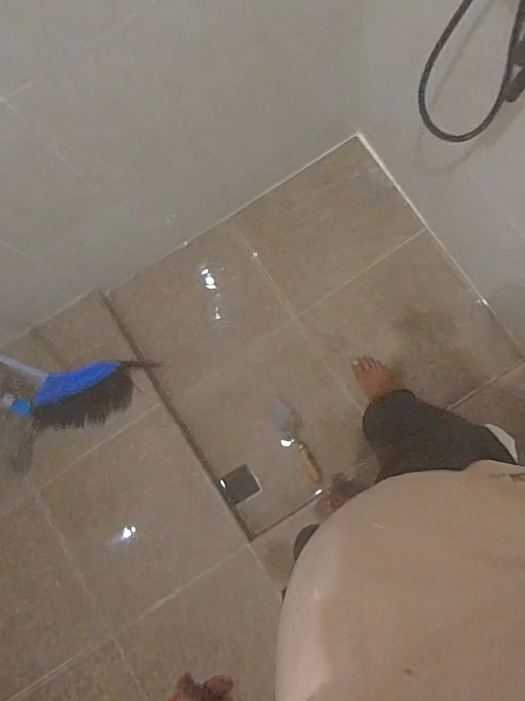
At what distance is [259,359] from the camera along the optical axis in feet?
5.22

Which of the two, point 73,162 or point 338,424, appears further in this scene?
point 338,424

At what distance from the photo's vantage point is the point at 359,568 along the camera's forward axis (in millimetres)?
344

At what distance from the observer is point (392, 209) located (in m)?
1.53

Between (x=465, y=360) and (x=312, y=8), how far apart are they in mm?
1029

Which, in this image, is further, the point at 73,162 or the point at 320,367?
the point at 320,367

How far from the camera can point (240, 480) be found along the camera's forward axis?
1.50 meters

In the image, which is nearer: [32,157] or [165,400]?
[32,157]

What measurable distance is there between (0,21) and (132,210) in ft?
1.96

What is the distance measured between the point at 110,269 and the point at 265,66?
751 millimetres

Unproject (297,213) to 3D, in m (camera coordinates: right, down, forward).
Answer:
(0.120, -0.466, 1.558)

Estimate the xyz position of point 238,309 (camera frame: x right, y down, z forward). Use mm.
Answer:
(-83, -141, 1591)

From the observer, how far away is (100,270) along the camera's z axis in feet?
4.80

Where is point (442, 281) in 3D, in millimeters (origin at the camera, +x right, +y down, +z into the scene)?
(557, -214, 1410)

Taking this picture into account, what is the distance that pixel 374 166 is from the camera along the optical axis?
150.8cm

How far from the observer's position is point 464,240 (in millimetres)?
1323

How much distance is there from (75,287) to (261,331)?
0.62 meters

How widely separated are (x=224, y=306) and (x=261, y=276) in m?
0.17

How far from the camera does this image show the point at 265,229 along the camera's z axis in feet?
5.10

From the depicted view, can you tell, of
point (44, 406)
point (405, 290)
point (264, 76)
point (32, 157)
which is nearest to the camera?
point (32, 157)

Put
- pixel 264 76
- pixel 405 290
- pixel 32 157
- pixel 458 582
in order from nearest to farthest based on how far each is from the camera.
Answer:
pixel 458 582 < pixel 32 157 < pixel 264 76 < pixel 405 290

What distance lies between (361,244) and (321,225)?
0.502 ft

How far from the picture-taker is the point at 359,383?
4.742 feet
